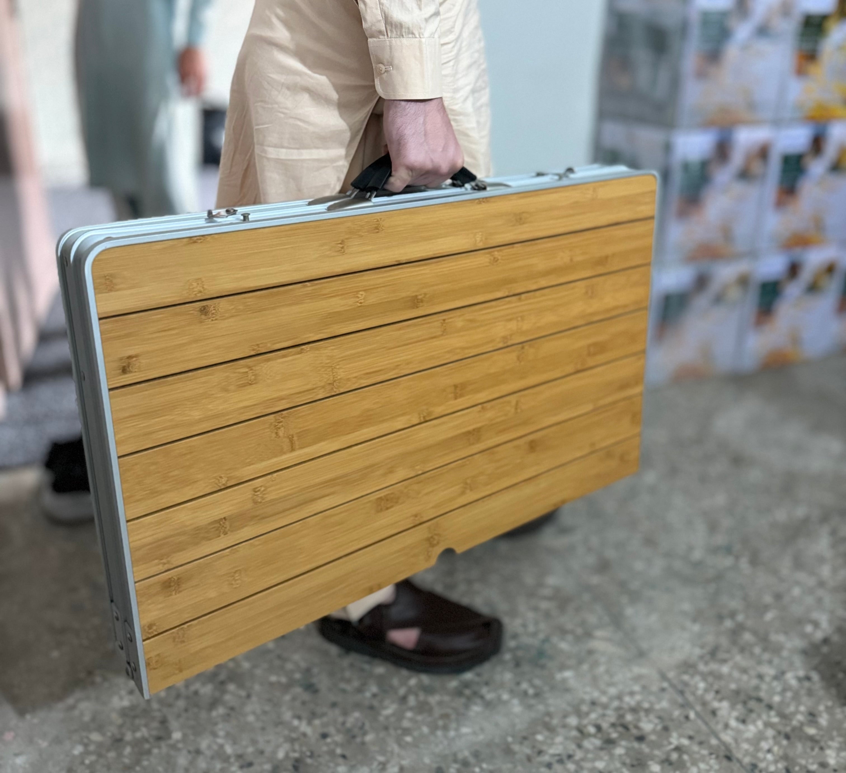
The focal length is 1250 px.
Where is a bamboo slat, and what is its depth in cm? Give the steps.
Pixel: (354, 242)
Edge pixels: (96, 284), (654, 195)
Apparent span = sqrt((654 - 96)^2 + (284 - 195)^2) = 565 px
Actual span ≈ 68.3 cm
Distance from the camera = focal length * actual span / apparent span = 1250 * 68.3 / 565 = 151.1 cm
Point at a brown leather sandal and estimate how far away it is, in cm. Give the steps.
Pixel: (436, 636)
Edge pixels: (318, 624), (501, 638)
Apparent span = sqrt((501 - 318)^2 + (638 - 624)^2) = 184 px
Actual span ≈ 27.8 cm
Distance from the camera = focal length * actual span / apparent span = 1250 * 27.8 / 184 = 188.9 cm
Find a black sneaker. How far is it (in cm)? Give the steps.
Pixel: (67, 484)
Edge pixels: (65, 442), (68, 523)
Apparent span = sqrt((68 - 65)^2 + (523 - 442)^2) = 81 px
Actual span ≈ 14.6 cm
Distance from the camera = focal length * actual span / apparent span = 1250 * 14.6 / 81 = 225.3 cm
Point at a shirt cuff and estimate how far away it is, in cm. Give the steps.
Pixel: (407, 67)
Edge pixels: (371, 55), (441, 79)
Apparent span = sqrt((441 - 371)^2 + (79 - 55)^2) = 74 px
Actual span ≈ 9.2 cm
Distance from the camera = focal length * actual span / apparent span = 1250 * 9.2 / 74 = 155.4 cm
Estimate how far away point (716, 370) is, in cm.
300.1
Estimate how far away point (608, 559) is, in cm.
218.7
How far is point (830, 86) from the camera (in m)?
2.767
